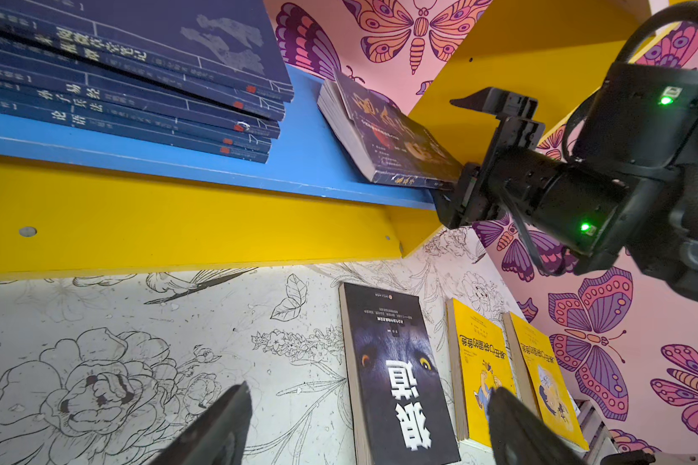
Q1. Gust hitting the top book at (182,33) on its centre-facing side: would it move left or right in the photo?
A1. Left.

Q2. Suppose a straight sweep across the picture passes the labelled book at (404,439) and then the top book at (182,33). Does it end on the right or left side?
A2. Left.

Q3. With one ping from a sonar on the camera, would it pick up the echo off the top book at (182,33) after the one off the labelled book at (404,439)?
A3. No.

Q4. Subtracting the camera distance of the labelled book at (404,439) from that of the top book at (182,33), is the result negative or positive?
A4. Negative.

